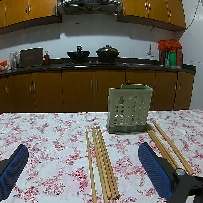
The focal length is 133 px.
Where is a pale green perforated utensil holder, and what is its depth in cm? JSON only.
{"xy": [129, 111], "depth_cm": 37.9}
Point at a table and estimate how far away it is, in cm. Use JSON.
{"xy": [45, 139], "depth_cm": 37.7}
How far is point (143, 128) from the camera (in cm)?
40.6
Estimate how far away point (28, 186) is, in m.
0.213
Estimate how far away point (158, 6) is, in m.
1.299
